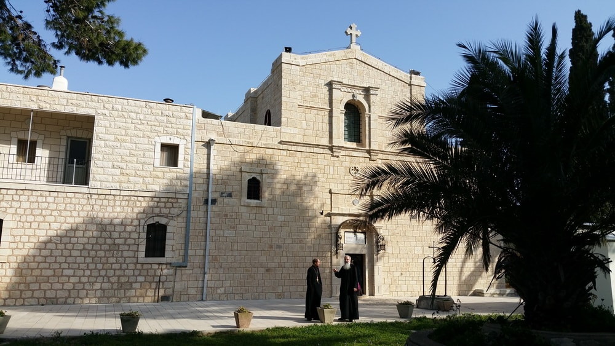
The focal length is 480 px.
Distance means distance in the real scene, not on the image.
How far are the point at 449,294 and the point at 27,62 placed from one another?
15672 millimetres

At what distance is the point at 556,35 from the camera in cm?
773

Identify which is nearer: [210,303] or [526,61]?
[526,61]

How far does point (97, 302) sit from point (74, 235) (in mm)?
2110

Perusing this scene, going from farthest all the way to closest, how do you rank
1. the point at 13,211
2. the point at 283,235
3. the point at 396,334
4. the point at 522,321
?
the point at 283,235, the point at 13,211, the point at 396,334, the point at 522,321

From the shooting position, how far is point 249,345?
7.78 metres

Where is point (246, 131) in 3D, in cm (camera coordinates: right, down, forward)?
(-211, -146, 1680)

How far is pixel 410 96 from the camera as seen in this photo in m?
19.5

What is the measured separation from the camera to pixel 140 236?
15.0 meters

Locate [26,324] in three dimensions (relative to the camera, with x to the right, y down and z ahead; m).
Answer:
(-5.76, 3.10, 9.90)

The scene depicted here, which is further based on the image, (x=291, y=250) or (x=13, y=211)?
(x=291, y=250)

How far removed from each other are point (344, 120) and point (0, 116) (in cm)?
1155

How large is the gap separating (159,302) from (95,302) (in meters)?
1.80

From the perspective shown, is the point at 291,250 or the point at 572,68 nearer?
the point at 572,68

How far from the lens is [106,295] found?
47.0 feet

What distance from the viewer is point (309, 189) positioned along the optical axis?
17.3m

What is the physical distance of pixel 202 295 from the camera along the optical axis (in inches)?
600

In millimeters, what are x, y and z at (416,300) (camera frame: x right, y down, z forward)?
(3406, 3991, 15055)

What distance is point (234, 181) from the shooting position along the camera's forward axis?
16.3 metres

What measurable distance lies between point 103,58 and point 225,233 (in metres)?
7.57

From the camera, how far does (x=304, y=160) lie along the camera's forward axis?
1747cm

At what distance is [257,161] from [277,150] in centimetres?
86

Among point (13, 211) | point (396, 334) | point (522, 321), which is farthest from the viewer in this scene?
point (13, 211)
